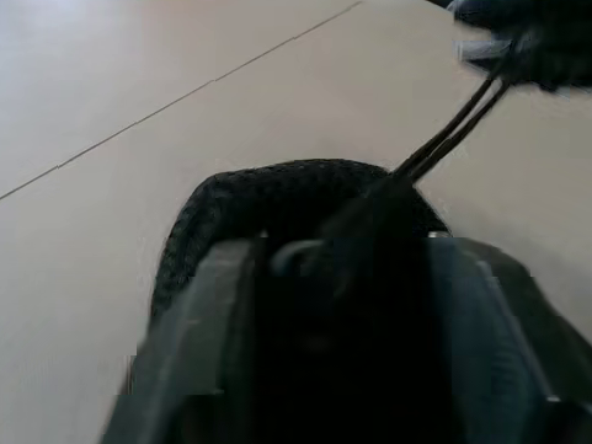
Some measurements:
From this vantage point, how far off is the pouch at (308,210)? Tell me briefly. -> About 10.1 cm from the camera.
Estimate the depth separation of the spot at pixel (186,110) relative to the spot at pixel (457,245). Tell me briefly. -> About 18.0 cm further away.
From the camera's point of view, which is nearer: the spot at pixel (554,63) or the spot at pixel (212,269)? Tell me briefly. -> The nearer one is the spot at pixel (212,269).
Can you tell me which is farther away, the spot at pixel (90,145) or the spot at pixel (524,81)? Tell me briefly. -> The spot at pixel (90,145) is more distant.
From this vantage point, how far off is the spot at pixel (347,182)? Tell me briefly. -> It's 10.2 cm away.
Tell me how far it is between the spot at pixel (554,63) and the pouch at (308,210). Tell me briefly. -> roughly 11.9 cm
